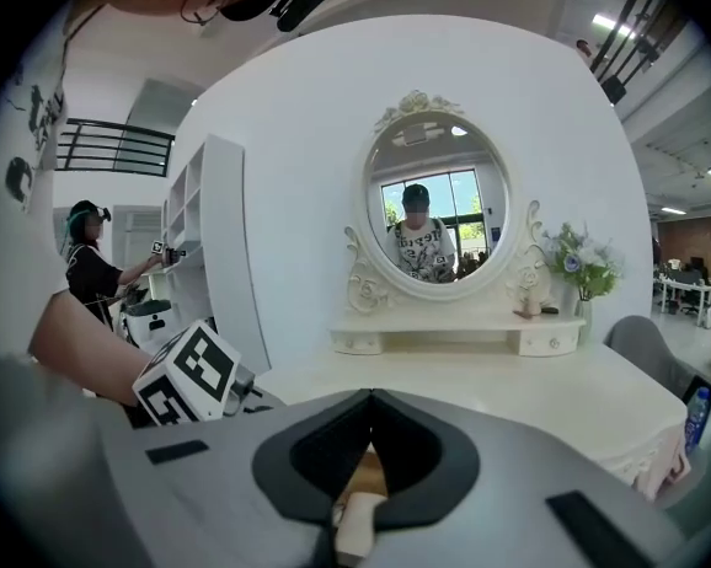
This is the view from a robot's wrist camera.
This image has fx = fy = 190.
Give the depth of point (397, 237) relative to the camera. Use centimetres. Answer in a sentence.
The estimated depth of point (397, 237) from the camera is 60.0 centimetres.
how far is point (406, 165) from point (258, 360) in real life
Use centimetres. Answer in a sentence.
The Euclidean distance from point (258, 360) to point (406, 165) measures 118.4 centimetres.
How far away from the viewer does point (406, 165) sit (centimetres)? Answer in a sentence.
Point (406, 165) lies at roughly 55.6 centimetres from the camera.
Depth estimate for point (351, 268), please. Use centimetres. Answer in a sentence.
Point (351, 268) is at a depth of 66.7 centimetres.
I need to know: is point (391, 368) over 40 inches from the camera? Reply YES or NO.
NO.
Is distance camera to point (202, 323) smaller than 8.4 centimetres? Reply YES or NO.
NO.
